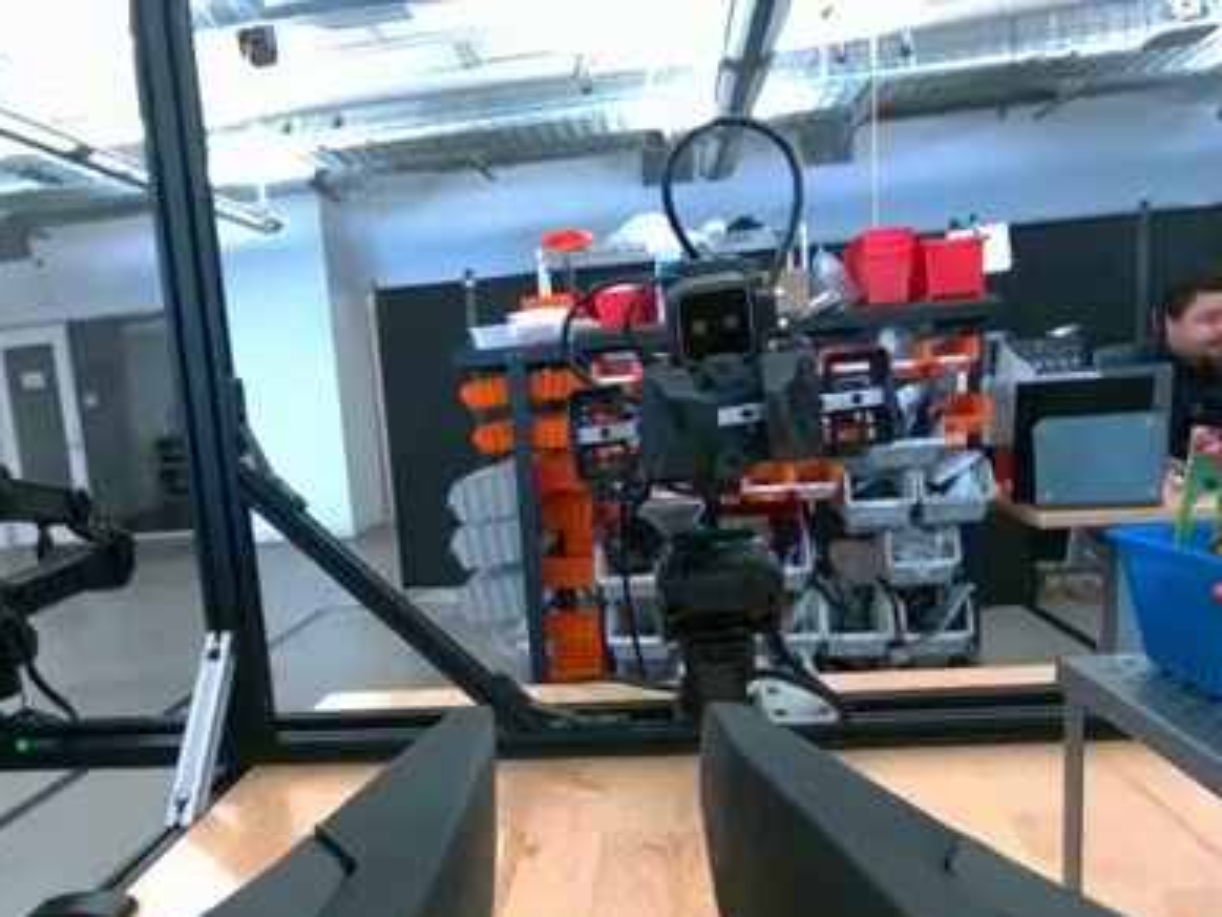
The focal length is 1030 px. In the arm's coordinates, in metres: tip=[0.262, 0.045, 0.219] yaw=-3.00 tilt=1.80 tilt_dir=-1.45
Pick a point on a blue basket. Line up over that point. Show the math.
Blue basket: pixel (1173, 571)
Spot straight below the gripper: below the picture
Offset right in the picture: about 0.234 m
Offset up in the picture: about 0.268 m
Picture right, in the arm's axes = (cos(yaw), sin(yaw)) = (cos(-3.00), sin(-3.00)) = (-0.990, -0.141)
Picture up, in the arm's axes = (-sin(yaw), cos(yaw)) = (0.141, -0.990)
Move = offset right * picture right + offset up * picture up = 0.234 * (-0.990, -0.141) + 0.268 * (0.141, -0.990) = (-0.194, -0.298) m
New position = tip + move = (0.262, 0.045) + (-0.194, -0.298) = (0.068, -0.253) m
Length of the move = sqrt((-0.194)^2 + (-0.298)^2) = 0.356 m
Already lined up (within 0.02 m)? 0.356 >= 0.02, so no
